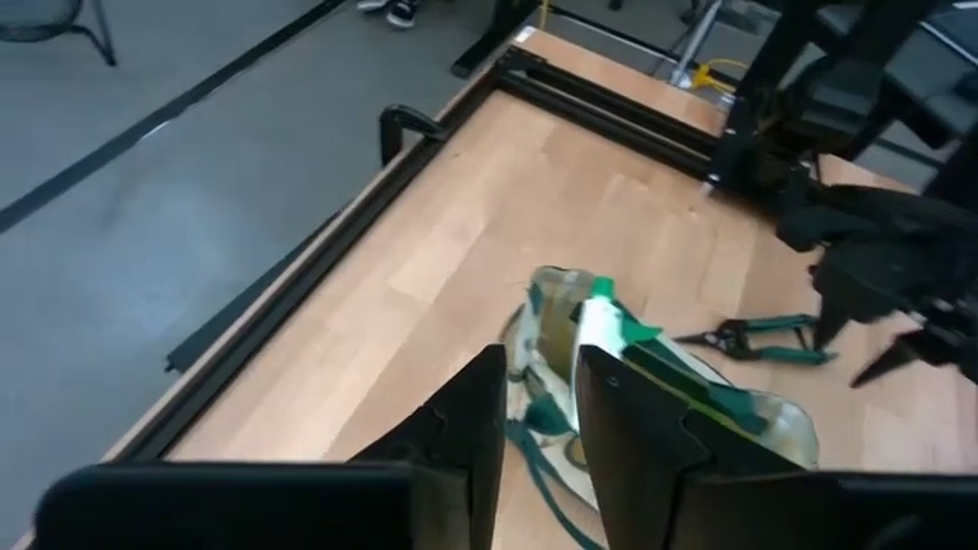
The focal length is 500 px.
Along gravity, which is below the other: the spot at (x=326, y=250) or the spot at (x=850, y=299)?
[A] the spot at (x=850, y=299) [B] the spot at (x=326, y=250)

B

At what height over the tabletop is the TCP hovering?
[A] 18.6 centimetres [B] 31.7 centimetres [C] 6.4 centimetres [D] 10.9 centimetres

B

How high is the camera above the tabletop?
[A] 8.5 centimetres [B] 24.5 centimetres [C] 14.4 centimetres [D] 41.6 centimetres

D

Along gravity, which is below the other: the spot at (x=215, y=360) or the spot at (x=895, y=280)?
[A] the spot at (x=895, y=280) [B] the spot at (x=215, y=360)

B

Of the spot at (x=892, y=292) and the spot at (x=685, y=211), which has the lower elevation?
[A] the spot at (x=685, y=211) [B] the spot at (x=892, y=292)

A

